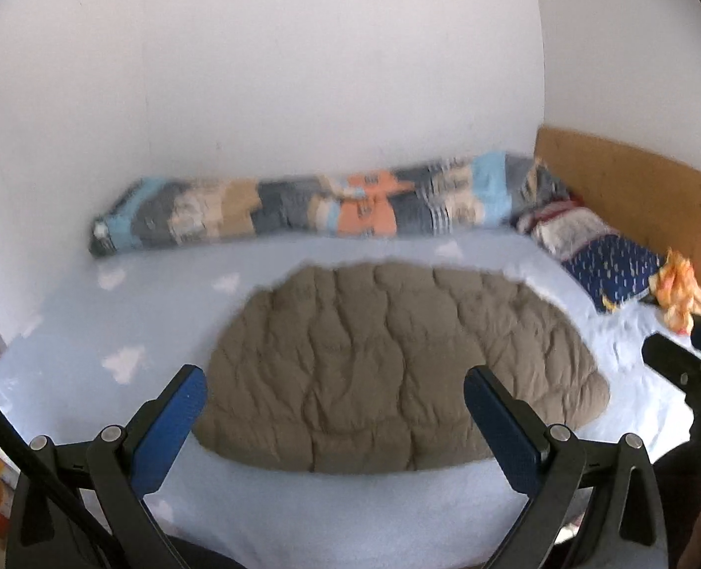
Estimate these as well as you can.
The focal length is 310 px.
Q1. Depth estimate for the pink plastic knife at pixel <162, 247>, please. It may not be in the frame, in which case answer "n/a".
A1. n/a

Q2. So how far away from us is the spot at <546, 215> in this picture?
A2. roughly 93.9 cm

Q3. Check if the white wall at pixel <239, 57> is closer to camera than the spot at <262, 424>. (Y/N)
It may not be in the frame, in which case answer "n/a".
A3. N

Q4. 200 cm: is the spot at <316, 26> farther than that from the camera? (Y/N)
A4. N

